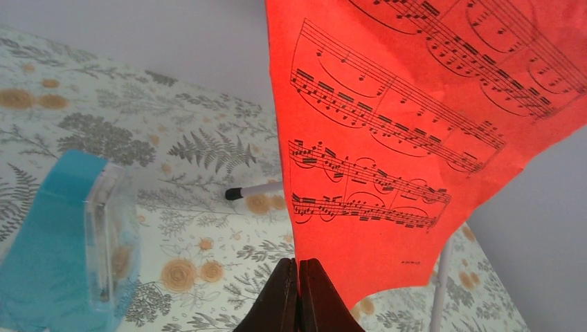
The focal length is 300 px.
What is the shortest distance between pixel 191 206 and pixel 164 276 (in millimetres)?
106

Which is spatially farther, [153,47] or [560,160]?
[560,160]

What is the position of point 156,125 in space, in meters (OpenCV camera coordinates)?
(-0.228, -0.066, 0.493)

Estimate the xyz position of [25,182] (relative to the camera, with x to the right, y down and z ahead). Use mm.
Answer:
(-313, 21, 345)

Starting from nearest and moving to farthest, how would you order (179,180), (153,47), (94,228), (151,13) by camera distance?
1. (94,228)
2. (179,180)
3. (151,13)
4. (153,47)

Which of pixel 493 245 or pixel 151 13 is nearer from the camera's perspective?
pixel 151 13

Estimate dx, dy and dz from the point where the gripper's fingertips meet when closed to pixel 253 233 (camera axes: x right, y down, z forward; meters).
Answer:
(-0.066, 0.070, 0.363)

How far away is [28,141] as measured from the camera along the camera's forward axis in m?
0.374

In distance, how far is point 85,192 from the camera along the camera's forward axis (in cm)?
18.1

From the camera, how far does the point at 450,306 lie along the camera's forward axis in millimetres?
579

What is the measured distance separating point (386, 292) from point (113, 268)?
43.4 cm

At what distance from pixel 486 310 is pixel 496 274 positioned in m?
0.153

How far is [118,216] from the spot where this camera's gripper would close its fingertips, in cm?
18.3

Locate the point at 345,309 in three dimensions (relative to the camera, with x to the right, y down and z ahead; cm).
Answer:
(1.0, 3.0, 6.1)

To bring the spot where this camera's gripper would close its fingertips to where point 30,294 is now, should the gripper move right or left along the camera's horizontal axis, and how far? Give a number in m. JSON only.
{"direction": "left", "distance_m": 0.209}

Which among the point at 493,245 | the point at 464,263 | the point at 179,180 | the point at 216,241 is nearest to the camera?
the point at 216,241

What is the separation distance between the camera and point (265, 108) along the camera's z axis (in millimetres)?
677

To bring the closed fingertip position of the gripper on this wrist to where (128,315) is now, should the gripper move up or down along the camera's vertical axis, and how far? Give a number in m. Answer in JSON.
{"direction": "down", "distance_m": 0.126}

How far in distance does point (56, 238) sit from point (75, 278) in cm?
4.8

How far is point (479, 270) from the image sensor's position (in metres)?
0.709

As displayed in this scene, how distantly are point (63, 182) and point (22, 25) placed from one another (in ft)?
1.542

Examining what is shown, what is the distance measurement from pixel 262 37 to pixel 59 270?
473 millimetres

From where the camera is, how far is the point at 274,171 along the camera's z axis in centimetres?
56.7

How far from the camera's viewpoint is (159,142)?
0.475 metres

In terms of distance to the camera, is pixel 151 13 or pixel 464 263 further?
pixel 464 263

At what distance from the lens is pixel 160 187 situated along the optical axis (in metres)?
0.427

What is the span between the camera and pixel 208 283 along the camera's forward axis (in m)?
0.378
